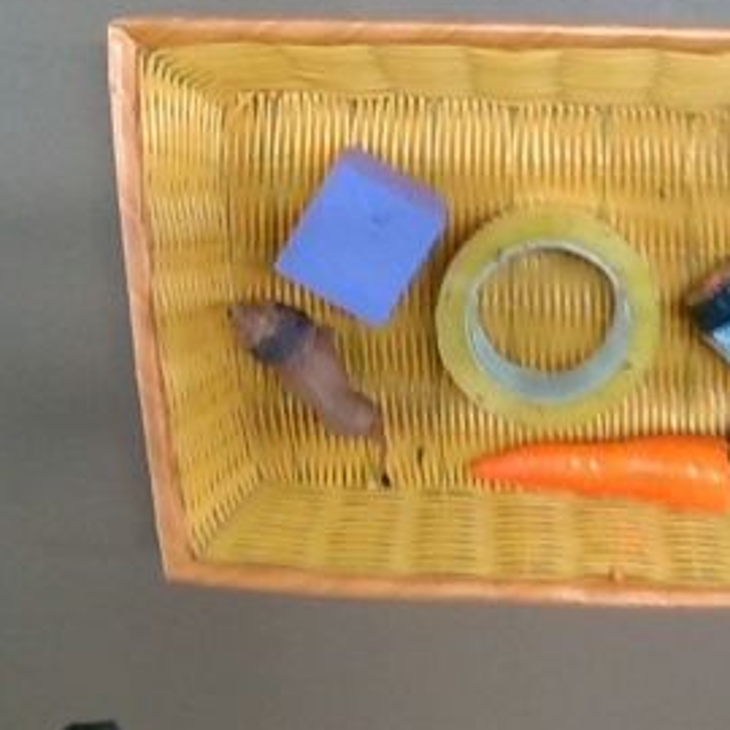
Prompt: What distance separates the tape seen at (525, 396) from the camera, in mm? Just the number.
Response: 549

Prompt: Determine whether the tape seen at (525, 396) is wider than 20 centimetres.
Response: No.

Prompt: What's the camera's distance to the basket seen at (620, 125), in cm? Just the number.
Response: 54.3

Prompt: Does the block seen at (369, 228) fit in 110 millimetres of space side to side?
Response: Yes.

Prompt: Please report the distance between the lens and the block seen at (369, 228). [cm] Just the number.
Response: 49.7

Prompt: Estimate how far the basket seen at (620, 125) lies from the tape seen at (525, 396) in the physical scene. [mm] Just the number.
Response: 149

